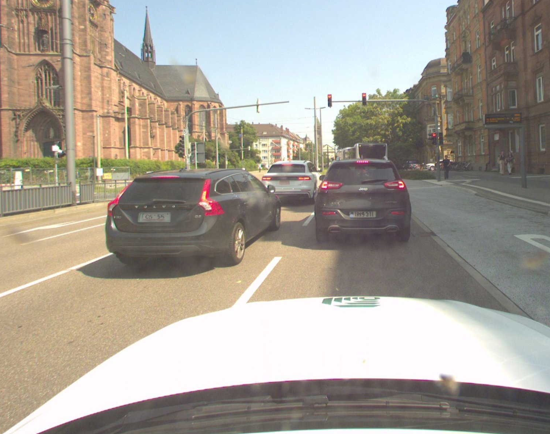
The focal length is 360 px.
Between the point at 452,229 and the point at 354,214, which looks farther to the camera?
the point at 452,229

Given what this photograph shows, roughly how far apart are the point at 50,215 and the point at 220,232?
11.6 meters

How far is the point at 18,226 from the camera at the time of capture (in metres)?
12.9

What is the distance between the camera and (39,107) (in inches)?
2463

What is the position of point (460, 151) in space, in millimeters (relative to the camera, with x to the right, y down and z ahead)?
(23019, -7733, 40076)

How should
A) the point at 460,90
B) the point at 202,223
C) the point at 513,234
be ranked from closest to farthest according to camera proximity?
the point at 202,223
the point at 513,234
the point at 460,90

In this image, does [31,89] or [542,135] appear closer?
[542,135]

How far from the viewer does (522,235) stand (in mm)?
6110

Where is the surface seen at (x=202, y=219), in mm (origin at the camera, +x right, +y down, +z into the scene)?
(-915, 0, 5188)

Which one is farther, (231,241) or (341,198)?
(341,198)

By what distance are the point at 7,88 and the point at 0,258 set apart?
68116mm

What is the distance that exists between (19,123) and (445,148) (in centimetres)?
6781

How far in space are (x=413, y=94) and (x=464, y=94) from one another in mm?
30680

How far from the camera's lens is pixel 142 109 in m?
73.8

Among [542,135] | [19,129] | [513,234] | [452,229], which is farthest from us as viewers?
[19,129]

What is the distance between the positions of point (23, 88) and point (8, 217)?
205ft

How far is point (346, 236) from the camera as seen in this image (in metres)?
6.24

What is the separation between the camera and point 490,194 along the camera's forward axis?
11.9 meters

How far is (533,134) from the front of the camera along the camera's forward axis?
2249 cm

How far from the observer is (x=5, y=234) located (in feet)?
37.2

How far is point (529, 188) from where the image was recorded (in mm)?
13239

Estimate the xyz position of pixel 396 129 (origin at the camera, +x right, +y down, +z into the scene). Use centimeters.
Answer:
(2492, -1746, 6811)

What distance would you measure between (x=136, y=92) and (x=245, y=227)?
284 ft
